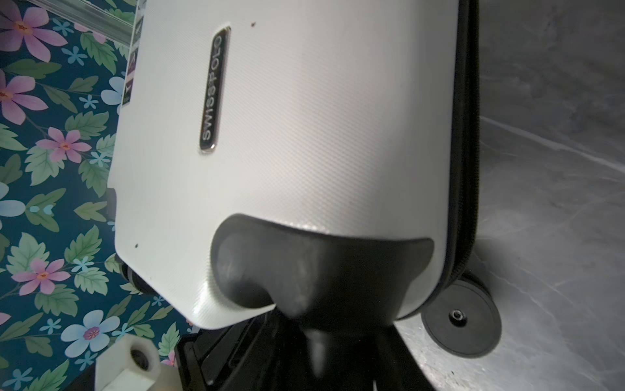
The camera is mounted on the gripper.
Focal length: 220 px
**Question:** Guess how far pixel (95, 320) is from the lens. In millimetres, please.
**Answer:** ~495 millimetres

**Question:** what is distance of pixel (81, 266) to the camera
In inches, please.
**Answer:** ~18.7 inches

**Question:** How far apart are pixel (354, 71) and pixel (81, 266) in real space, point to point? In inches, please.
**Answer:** ~27.8 inches

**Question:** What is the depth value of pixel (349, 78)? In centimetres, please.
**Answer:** ~6.1 centimetres

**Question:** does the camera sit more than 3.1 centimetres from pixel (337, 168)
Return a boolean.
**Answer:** True

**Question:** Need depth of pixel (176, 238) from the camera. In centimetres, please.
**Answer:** ~10.5 centimetres

